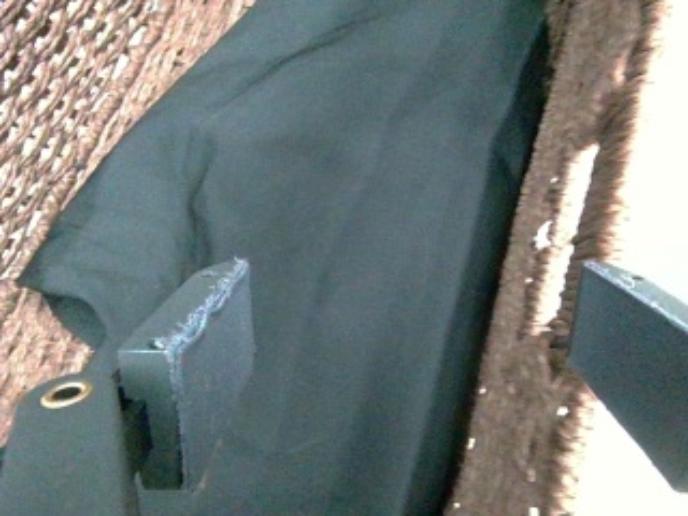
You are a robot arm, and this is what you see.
**I need to know: is the point at column 566, row 461 over 20 cm from the camera? Yes or no?**
no

**As seen in the photo, which lies farther from the camera: the point at column 211, row 102 or the point at column 233, row 338?**
The farther one is the point at column 211, row 102.

**Is it the case that the point at column 125, row 396 is closer to the camera than the point at column 392, row 218? Yes or no?**
yes

**Guess how far the point at column 674, row 428 is from the lens. [cm] Round it.**
About 7 cm.

**Check: the point at column 340, row 39 nearer than 40 cm to camera? Yes or no?**
yes

**So how far is the point at column 233, row 338 from the point at column 392, row 218? [cm] Round it.**
Somewhere around 14 cm.

